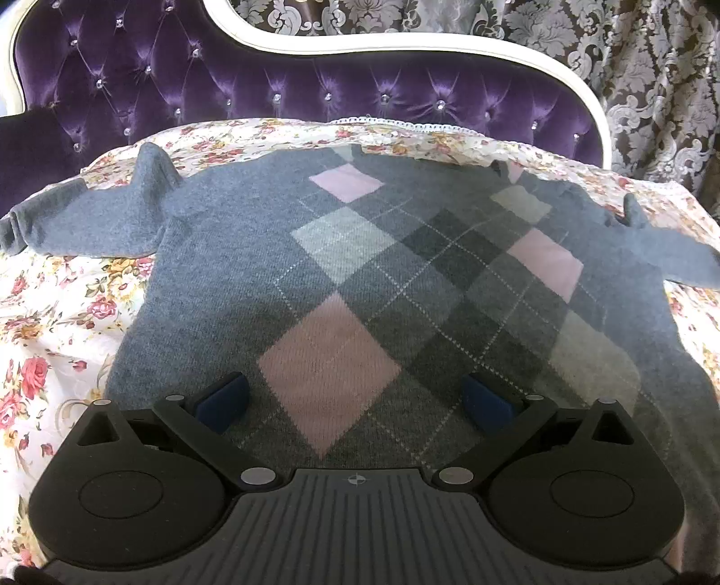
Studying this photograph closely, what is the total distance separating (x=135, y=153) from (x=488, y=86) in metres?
0.591

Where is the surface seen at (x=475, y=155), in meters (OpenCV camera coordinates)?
(0.162, -0.194, 0.401)

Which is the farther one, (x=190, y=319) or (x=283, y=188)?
(x=283, y=188)

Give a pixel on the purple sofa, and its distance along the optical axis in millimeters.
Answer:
(224,90), 472 millimeters

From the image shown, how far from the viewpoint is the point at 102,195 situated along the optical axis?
26.2cm

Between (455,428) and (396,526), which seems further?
(455,428)

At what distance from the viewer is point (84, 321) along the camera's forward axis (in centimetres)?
15.3

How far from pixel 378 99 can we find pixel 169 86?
1.238 ft

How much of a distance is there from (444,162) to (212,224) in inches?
9.99

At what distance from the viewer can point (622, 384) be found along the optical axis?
12.7cm

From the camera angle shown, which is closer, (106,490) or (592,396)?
(106,490)

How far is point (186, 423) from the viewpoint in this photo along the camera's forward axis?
7.7cm

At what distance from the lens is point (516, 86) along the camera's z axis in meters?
0.446

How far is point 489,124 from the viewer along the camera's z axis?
1.595 ft

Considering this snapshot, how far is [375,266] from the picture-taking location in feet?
0.631

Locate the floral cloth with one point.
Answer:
[54, 324]

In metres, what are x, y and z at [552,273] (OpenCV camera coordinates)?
(0.133, -0.017, 0.197)

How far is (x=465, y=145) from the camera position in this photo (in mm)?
414

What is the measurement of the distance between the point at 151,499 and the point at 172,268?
0.548 ft
